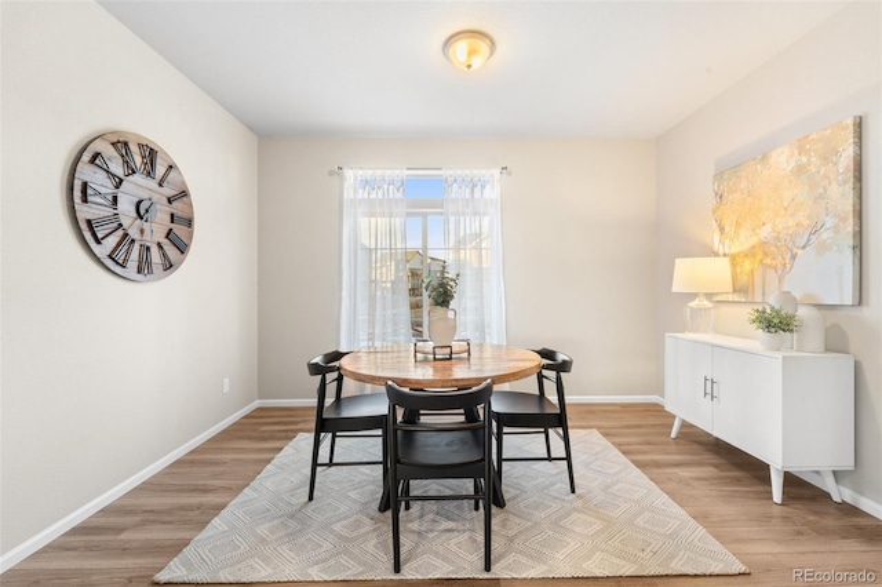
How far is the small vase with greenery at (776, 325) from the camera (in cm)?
235.0
